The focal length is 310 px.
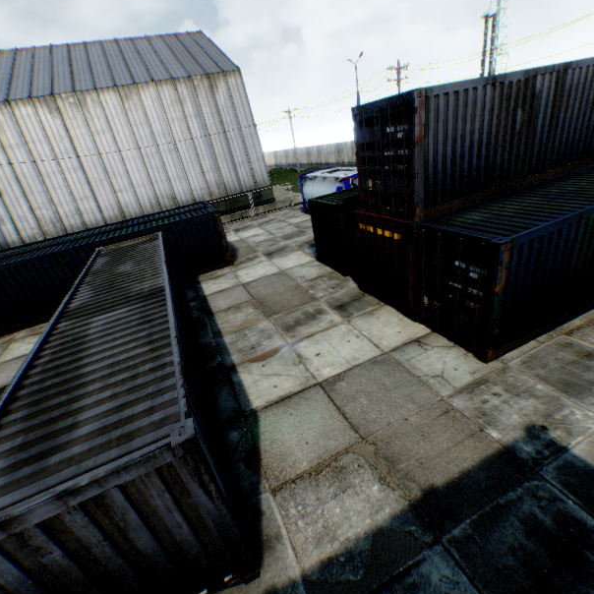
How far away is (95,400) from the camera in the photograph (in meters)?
4.24

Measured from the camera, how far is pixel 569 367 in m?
6.99

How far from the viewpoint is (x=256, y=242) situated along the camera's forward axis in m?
20.5

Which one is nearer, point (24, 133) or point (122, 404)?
point (122, 404)

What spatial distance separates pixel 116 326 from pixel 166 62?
31.6 metres

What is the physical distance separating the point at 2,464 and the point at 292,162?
225 ft

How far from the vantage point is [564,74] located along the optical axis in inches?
343

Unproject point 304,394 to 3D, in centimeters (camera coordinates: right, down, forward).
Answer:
(18, 239, 767)

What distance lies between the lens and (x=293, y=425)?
6.91 m

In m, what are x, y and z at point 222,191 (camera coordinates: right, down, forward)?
(-6.63, -9.43, 28.15)

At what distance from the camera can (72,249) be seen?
14.1 m

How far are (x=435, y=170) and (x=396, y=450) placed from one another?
6742 mm

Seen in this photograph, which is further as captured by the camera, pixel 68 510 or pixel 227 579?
pixel 227 579

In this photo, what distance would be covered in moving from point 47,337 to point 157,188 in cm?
2340

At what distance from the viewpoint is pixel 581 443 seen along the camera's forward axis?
5479 mm

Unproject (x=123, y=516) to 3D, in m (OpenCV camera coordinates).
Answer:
(-1.83, 2.32, 3.28)

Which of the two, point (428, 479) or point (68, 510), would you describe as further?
point (428, 479)

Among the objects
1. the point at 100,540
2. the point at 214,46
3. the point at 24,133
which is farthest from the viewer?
the point at 214,46

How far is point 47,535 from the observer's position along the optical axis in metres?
3.01

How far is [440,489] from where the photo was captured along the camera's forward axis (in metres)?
5.21

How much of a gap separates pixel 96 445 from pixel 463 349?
7984 millimetres

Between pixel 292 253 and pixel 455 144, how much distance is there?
10273mm

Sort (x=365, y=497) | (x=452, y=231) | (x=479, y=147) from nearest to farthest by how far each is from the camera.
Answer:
(x=365, y=497)
(x=452, y=231)
(x=479, y=147)
